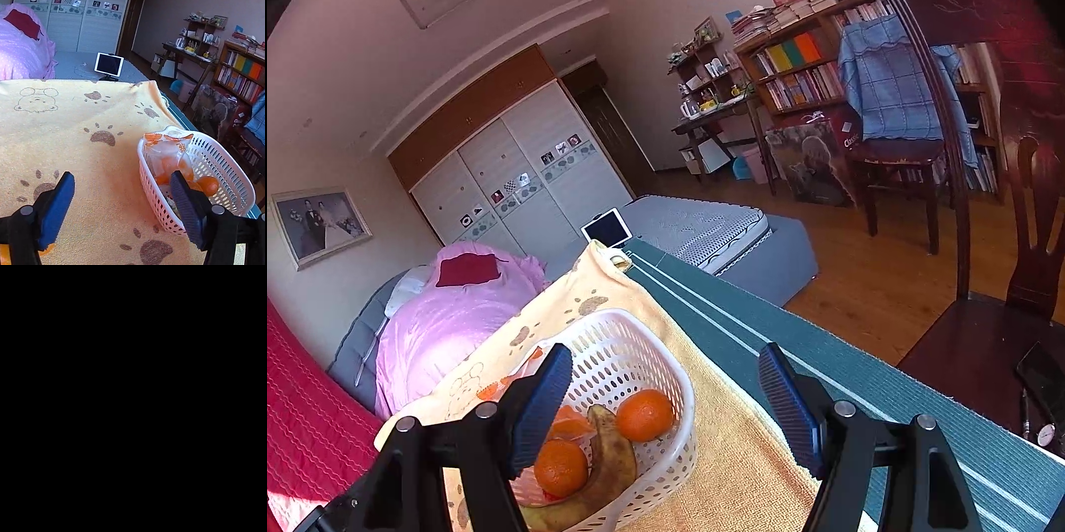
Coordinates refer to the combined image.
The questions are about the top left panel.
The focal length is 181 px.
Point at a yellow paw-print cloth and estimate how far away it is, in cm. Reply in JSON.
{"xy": [6, 139], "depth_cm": 25.7}
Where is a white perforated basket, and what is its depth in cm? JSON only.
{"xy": [235, 168], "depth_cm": 24.6}
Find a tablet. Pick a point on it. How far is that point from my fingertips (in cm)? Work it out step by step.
Where the fingertips would meet: at (122, 174), depth ~ 13.1 cm
Tablet: at (109, 64), depth ~ 145.2 cm
Forward = object depth - fingertip depth = 145.2 - 13.1 = 132.1 cm
Right of the fingertips ~ -10.7 cm
Down from the fingertips ~ -56.3 cm
Straight-line distance = sqrt(forward**2 + right**2 + down**2) = sqrt(132.1**2 + (-10.7)**2 + (-56.3)**2) = 144.0 cm
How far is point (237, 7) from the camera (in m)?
1.77
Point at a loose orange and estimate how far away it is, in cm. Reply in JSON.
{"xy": [208, 184], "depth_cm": 24.9}
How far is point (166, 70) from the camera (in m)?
3.24
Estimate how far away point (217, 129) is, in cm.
173.2
